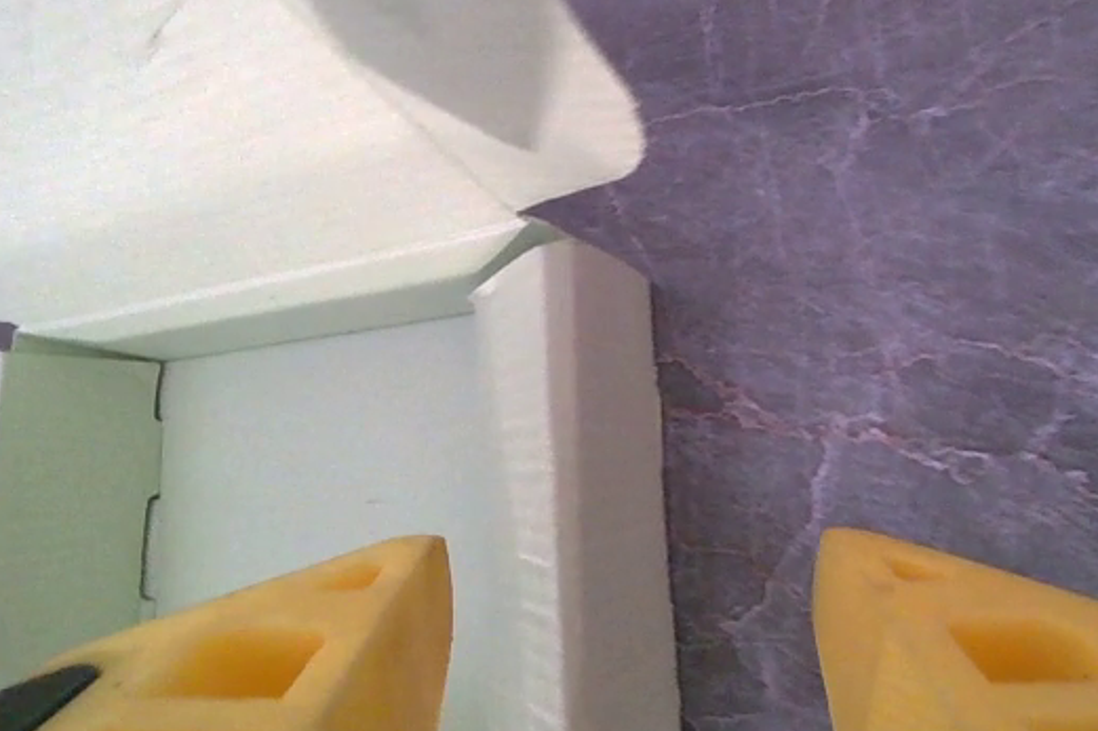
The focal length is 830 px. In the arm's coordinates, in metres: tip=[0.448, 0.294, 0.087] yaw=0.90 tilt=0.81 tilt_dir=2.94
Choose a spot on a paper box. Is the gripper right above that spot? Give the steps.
Paper box: pixel (319, 232)
Spot straight below the gripper: (779, 529)
Error right in the image: about -0.065 m
Error up in the image: about 0.052 m
Image right, in the arm's axes = (cos(yaw), sin(yaw)) = (cos(0.90), sin(0.90)) = (0.622, 0.783)
Image up, in the arm's axes = (-sin(yaw), cos(yaw)) = (-0.783, 0.622)
Move = error right * image right + error up * image up = -0.065 * (0.622, 0.783) + 0.052 * (-0.783, 0.622) = (-0.081, -0.019) m
New position = tip + move = (0.448, 0.294) + (-0.081, -0.019) = (0.367, 0.275) m
Length of the move = sqrt((-0.081)^2 + (-0.019)^2) = 0.083 m
Lined up (within 0.02 m)? 0.083 >= 0.02, so no
